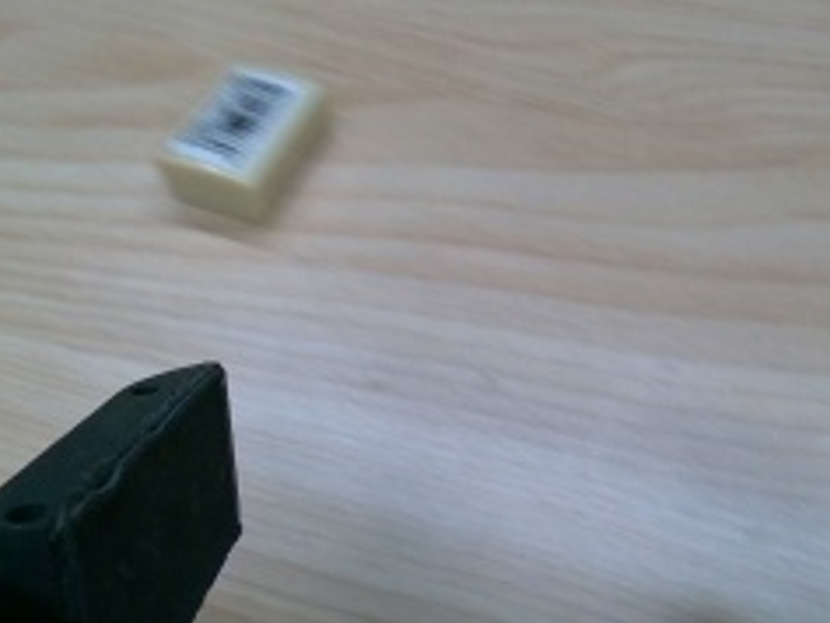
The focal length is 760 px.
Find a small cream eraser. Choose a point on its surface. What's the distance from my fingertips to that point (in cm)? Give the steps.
Where the fingertips would meet: pixel (542, 422), depth ≈ 11.2 cm
Small cream eraser: pixel (229, 159), depth ≈ 14.9 cm
Forward = object depth − fingertip depth = 14.9 − 11.2 = 3.7 cm
Right of the fingertips ≈ -5.8 cm
Down from the fingertips ≈ -4.9 cm
Total distance = √(forward² + right² + down²) = √(3.7² + (-5.8)² + (-4.9)²) = 8.4 cm
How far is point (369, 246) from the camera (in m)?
0.15
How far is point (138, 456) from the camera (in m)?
0.07
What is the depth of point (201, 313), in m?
0.15
